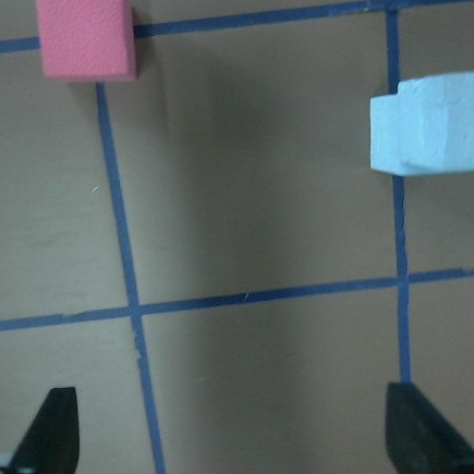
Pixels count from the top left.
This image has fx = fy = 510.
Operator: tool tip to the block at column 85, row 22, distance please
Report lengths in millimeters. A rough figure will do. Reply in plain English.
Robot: The distance separating the block at column 85, row 22 from the fingertips is 282 mm.
